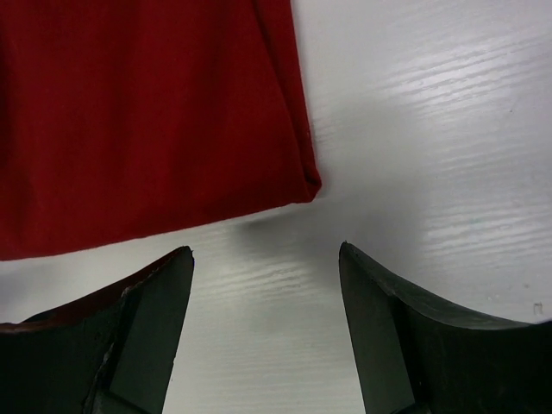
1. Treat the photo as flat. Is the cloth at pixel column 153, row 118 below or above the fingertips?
above
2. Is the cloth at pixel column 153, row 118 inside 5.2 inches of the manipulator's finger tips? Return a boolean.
true
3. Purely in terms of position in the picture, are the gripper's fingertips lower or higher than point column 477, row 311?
higher
